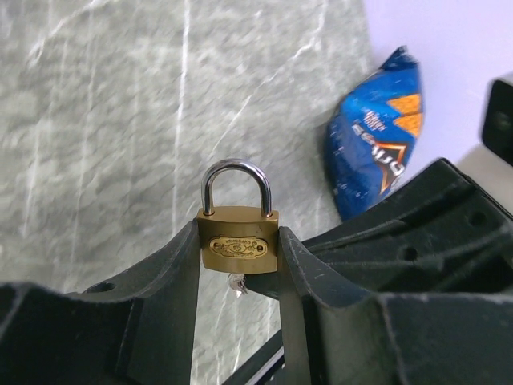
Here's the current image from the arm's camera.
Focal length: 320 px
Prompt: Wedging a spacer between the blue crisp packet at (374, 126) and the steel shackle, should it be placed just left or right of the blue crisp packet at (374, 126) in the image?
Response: left

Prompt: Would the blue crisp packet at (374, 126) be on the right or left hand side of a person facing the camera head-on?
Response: left

